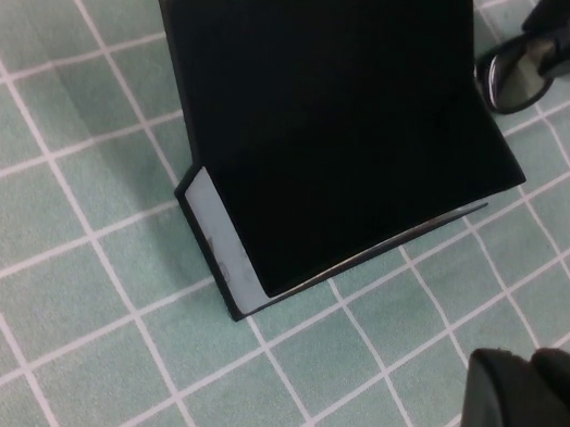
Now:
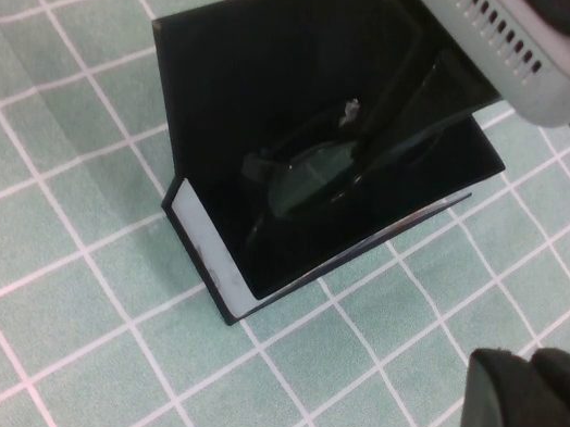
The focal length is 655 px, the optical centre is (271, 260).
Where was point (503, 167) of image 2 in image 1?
[523, 178]
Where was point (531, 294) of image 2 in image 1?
[540, 309]
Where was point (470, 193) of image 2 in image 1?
[486, 203]
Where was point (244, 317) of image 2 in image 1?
[251, 314]
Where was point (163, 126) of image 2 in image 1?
[179, 111]
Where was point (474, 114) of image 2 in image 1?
[497, 119]
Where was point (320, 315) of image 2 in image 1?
[328, 317]
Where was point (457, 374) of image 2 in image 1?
[462, 385]
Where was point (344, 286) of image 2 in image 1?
[354, 289]
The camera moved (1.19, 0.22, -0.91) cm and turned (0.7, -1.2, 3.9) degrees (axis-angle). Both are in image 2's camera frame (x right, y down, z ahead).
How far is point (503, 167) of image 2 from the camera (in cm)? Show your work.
In image 1: (523, 178)
Lens distortion: small
With the camera's turn undone = (523, 178) rotated by (-0.7, 1.2, -3.9) degrees = (532, 168)
Disparity in x = 532 − 503 = 29 px
Pixels from centre = 532 − 271 = 261 px
Depth = (focal length × move right − pixels from centre × move ahead) ÷ disparity = (655 × 1.19 − 261 × (-0.91)) ÷ 29 = (779.45 − (-237.51)) ÷ 29 = 1016.96 ÷ 29 = 35.1 cm
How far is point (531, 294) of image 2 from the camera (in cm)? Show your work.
In image 1: (540, 309)
Lens distortion: small
With the camera's turn undone = (540, 309) rotated by (-0.7, 1.2, -3.9) degrees = (559, 298)
Disparity in x = 559 − 531 = 28 px
Pixels from centre = 559 − 271 = 288 px
Depth = (focal length × move right − pixels from centre × move ahead) ÷ disparity = (655 × 1.19 − 288 × (-0.91)) ÷ 28 = (779.45 − (-262.08)) ÷ 28 = 1041.53 ÷ 28 = 37.2 cm
